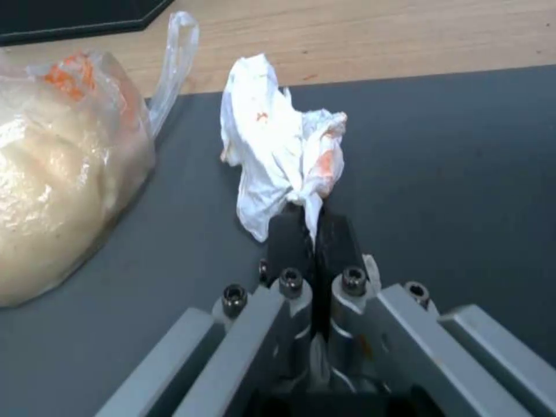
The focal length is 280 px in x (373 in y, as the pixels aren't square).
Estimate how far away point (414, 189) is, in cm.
13.1
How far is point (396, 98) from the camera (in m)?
0.179
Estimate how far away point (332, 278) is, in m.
0.095
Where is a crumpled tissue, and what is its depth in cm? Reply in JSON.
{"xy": [284, 150], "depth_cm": 12.8}
